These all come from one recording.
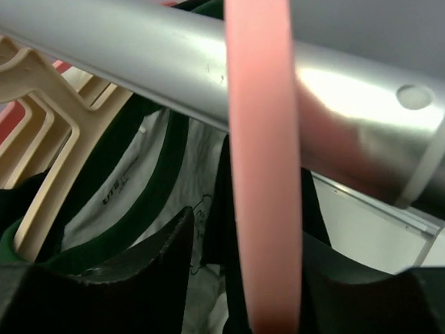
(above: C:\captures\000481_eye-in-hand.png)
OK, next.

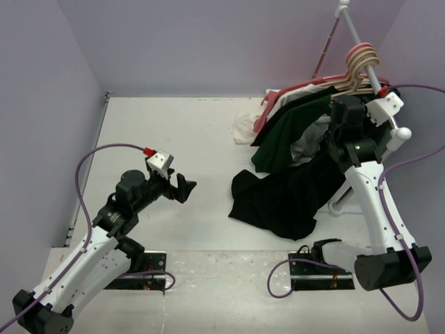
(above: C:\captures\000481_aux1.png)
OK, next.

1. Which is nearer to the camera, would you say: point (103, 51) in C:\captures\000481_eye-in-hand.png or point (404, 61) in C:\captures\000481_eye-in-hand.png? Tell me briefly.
Should be point (103, 51) in C:\captures\000481_eye-in-hand.png.
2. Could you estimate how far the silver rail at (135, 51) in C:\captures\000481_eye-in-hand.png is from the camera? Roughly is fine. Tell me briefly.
About 4 inches.
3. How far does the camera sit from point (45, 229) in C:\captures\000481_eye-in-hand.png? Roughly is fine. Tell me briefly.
About 7 inches from the camera.
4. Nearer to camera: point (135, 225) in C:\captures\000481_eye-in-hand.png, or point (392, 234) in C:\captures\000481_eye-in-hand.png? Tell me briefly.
Point (135, 225) in C:\captures\000481_eye-in-hand.png.
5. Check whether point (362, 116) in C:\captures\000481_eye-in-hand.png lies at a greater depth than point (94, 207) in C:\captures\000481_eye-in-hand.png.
No
